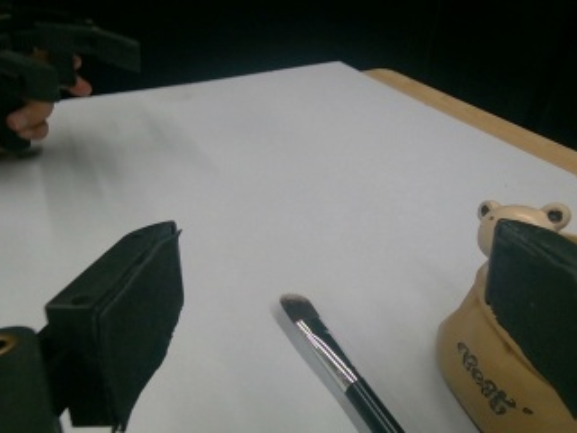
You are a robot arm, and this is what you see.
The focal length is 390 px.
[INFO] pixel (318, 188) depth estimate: 0.345 meters
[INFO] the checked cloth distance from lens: no checked cloth in this image
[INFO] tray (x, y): not in the image
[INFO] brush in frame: yes
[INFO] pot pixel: (498, 379)
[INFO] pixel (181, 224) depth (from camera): 0.299 meters
